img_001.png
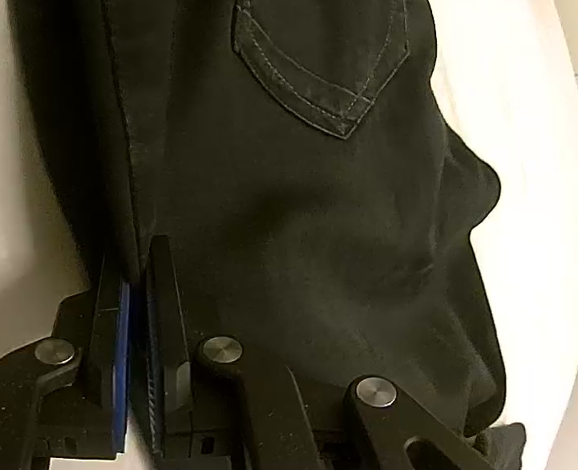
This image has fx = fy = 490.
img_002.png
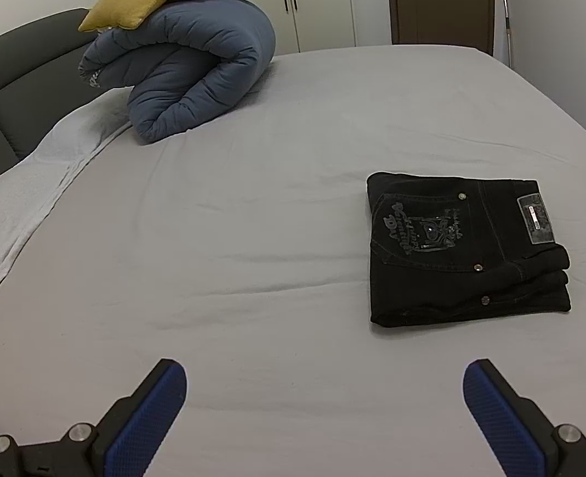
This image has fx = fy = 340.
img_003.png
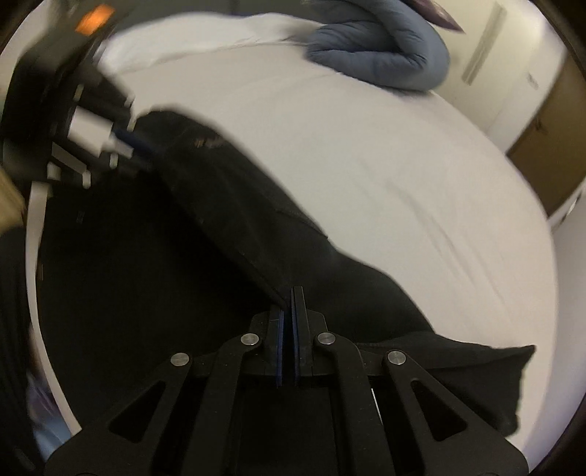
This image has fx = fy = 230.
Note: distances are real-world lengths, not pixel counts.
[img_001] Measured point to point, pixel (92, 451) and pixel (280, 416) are 31 millimeters apart.
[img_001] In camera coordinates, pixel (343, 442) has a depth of 79 millimeters.
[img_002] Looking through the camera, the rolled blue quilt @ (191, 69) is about 857 millimeters away.
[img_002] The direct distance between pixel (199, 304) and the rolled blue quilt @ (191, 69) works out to 754 millimeters.
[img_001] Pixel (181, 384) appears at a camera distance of 81 millimeters.
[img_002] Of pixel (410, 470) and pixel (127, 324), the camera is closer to pixel (410, 470).
